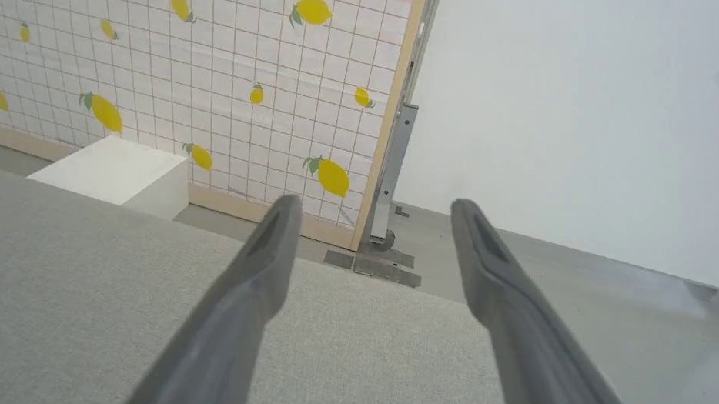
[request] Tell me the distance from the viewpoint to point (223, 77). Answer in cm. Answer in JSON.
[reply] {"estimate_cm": 83.1}
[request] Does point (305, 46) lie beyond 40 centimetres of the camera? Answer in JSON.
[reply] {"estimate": true}
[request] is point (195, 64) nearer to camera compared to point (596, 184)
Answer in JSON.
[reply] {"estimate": true}
